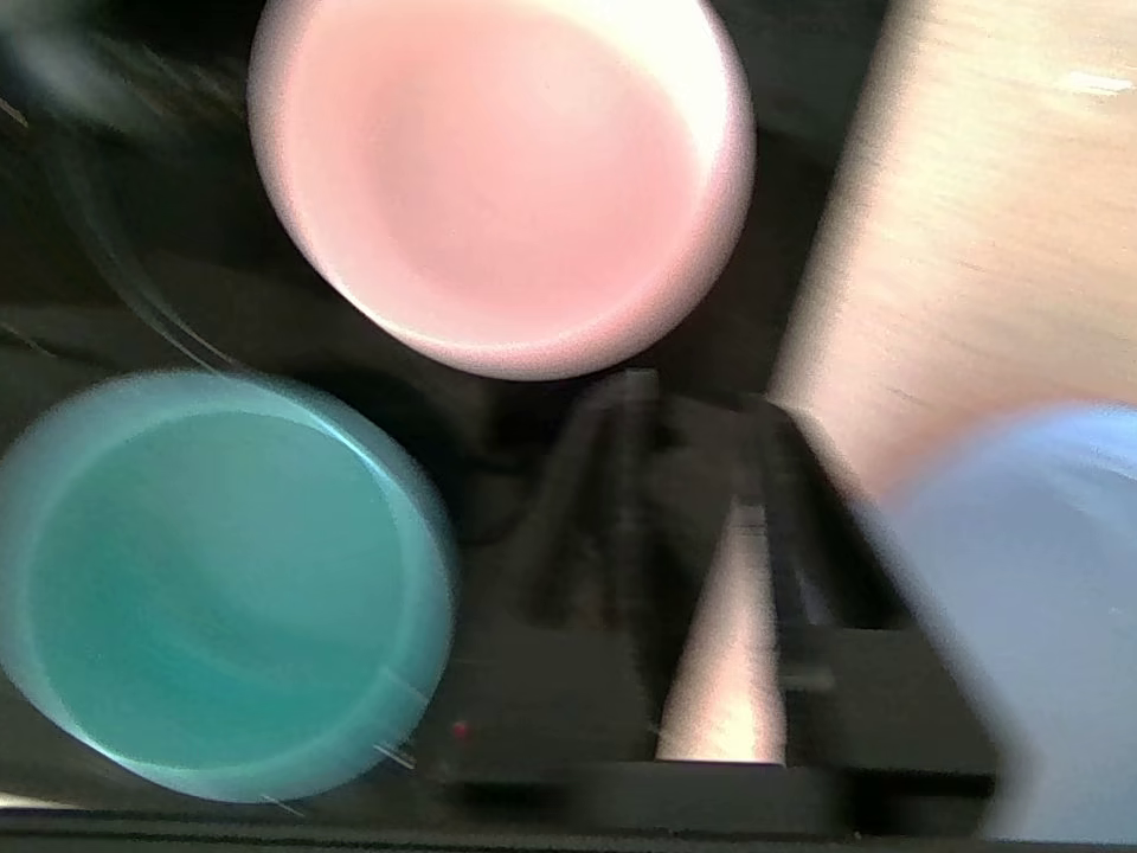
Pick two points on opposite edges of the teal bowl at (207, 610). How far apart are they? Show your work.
Actual size ~ 12.7 cm
Edges: (185, 792), (236, 378)
Size in the image = sqrt((236 - 185)**2 + (792 - 378)**2) = 417 px
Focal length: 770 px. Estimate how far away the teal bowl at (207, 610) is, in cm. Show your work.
Depth = focal length * actual size / size in the image = 770 * 12.7 / 417 = 23.5 cm
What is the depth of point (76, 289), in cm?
25.0
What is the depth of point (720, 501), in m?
0.27
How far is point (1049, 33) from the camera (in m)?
0.26
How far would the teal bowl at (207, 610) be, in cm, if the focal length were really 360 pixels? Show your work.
Depth = focal length * actual size / size in the image = 360 * 12.7 / 417 = 11.0 cm
